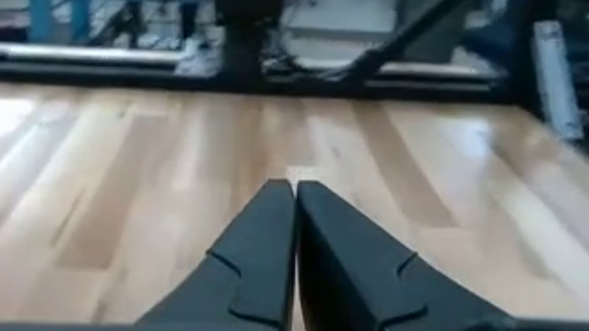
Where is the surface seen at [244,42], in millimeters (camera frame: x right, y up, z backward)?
(-65, 156, -727)

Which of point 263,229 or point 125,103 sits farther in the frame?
point 125,103

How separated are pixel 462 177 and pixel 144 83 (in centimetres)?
40.2

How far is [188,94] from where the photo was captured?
727mm

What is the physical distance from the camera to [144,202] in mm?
478

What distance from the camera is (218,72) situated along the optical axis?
2.418 feet

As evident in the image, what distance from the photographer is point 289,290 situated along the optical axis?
6.8 centimetres

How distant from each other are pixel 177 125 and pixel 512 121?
0.402 m

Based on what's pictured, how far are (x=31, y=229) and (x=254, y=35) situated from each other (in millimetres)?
394

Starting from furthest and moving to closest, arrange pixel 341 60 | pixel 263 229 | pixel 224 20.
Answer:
pixel 341 60 → pixel 224 20 → pixel 263 229

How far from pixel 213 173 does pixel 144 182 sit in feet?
0.207

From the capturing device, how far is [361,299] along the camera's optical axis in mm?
68

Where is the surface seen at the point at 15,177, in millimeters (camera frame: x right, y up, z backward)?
(-245, -11, -495)

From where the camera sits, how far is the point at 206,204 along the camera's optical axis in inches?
19.03

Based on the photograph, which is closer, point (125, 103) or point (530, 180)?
point (530, 180)

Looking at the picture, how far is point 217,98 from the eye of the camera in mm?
722

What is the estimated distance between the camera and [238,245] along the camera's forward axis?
0.078m

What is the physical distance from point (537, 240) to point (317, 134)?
0.249 metres

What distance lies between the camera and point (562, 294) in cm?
41.6

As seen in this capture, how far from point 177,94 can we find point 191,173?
0.728 feet

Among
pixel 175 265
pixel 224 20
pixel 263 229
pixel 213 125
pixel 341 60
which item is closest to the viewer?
pixel 263 229

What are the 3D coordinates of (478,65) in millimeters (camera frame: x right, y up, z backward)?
(258, 143, -838)

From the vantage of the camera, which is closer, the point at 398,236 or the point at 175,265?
the point at 175,265
